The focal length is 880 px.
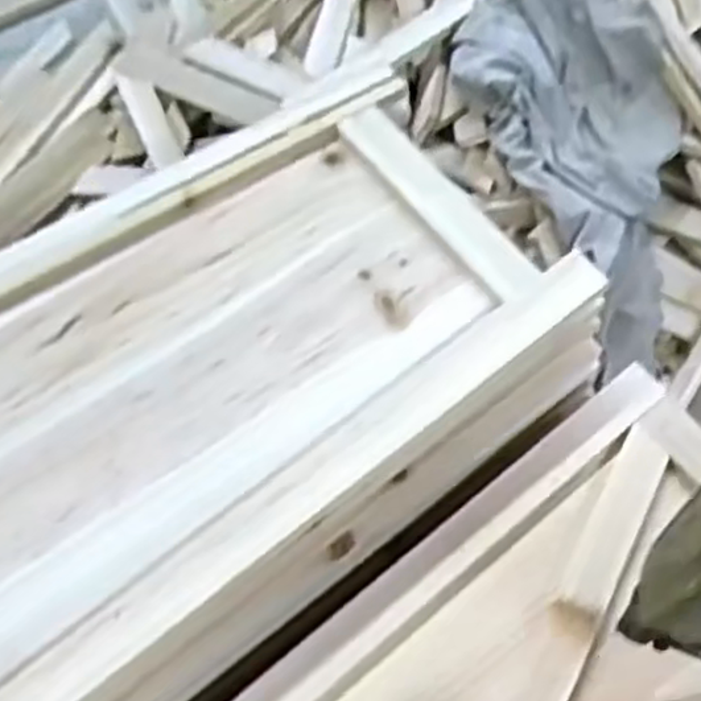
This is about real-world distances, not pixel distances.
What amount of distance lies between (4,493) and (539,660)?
288mm

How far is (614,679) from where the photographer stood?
1.431ft

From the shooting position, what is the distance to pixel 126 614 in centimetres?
41.1

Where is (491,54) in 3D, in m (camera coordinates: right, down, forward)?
(0.114, -0.227, 0.712)

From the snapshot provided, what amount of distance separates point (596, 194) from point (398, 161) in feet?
0.854

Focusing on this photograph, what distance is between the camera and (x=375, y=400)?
0.456 metres

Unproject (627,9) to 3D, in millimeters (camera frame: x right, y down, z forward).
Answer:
(230, -275, 738)

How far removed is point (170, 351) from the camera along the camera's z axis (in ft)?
1.576

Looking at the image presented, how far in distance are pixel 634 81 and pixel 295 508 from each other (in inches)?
19.94

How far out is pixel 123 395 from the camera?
1.538 ft

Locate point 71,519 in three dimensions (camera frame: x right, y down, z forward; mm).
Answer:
(-138, 87, 455)

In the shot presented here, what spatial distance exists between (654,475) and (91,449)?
0.999ft

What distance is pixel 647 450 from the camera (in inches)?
19.26

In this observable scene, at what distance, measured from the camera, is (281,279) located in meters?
0.504

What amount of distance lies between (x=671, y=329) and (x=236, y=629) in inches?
19.02

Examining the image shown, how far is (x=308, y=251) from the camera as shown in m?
0.512

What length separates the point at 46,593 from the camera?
1.429ft
